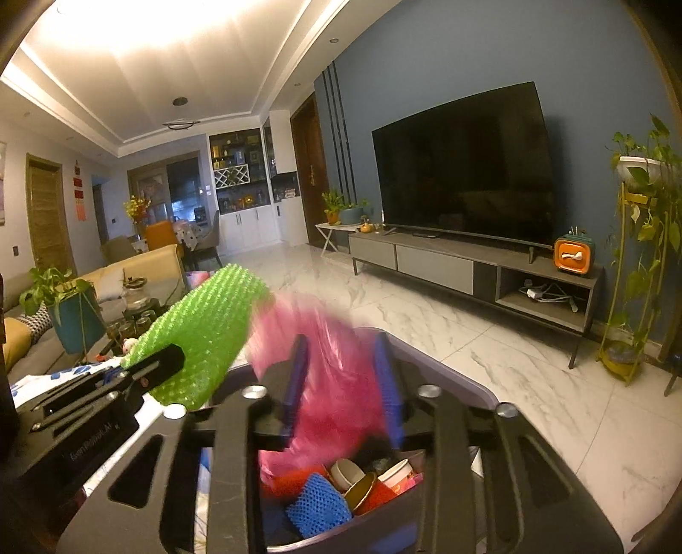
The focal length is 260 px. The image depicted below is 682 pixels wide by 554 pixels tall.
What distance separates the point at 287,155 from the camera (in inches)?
155.33

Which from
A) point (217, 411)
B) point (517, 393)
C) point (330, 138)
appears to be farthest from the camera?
point (330, 138)

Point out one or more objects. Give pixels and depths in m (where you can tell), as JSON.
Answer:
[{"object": "blue foam net", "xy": [318, 503]}, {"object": "pink foam net", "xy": [328, 384]}, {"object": "plant stand", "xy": [619, 257]}, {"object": "low cabinet", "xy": [469, 269], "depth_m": 1.230}, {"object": "bin", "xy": [469, 384]}]

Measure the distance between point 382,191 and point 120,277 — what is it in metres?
2.205

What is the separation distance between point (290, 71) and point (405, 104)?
1725mm

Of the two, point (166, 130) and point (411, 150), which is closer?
point (411, 150)

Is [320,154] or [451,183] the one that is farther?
[320,154]

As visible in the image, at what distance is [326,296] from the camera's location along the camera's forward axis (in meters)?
2.002

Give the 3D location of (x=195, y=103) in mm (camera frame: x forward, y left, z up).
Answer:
(2747, 2105, 2554)

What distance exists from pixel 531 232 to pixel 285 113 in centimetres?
410.3

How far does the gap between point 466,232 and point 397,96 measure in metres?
1.244

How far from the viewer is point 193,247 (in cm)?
286.4

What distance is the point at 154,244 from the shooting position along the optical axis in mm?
2367

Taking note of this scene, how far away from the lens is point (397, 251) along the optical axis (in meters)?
1.731

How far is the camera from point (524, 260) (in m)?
1.020

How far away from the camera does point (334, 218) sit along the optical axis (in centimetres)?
266.6

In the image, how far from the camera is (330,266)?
9.098 feet

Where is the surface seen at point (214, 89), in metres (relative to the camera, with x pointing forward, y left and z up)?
(2.543, 1.693, 2.560)
